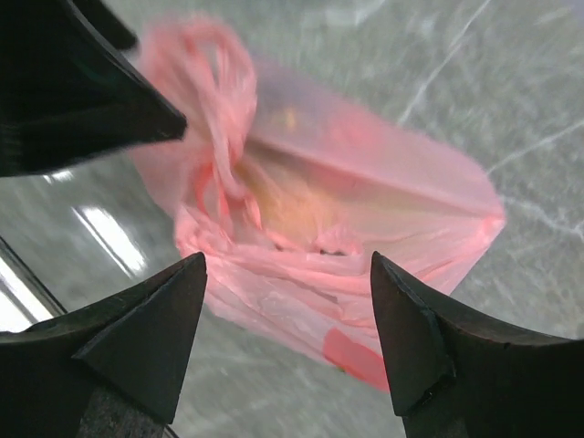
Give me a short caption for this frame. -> Pink plastic bag on grey marbled surface
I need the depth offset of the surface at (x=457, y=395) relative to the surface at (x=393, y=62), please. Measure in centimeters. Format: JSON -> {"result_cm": -35.5}
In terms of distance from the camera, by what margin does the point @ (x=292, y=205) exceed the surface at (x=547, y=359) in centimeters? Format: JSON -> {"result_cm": 32.7}
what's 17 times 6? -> 102
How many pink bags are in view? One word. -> One
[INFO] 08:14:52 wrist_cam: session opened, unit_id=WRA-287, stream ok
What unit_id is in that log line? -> WRA-287
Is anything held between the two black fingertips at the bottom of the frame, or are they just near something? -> They're open on either side of part of the pink bag, and I can't tell if they're touching it.
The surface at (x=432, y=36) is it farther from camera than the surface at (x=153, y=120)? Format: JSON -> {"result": true}
